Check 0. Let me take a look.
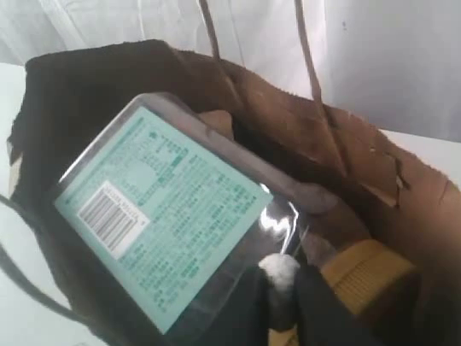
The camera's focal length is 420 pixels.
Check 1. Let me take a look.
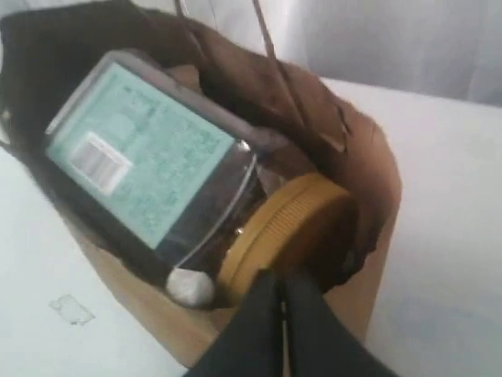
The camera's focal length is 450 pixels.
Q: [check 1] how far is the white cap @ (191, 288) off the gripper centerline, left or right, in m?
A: 0.034m left
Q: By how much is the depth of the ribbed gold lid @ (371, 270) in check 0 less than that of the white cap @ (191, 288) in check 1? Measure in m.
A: 0.036m
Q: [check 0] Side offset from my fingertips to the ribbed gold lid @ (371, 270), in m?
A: 0.038m right
